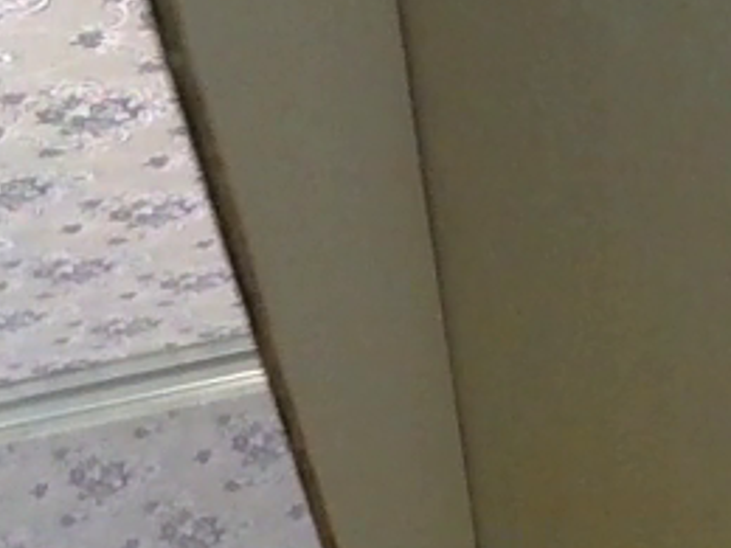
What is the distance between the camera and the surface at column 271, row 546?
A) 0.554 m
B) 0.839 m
B)
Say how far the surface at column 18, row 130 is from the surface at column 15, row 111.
0.018 m
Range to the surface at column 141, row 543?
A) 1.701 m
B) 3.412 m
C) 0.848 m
C)
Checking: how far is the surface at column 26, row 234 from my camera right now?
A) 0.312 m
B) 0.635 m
B)
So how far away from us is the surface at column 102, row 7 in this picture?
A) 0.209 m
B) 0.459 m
B)
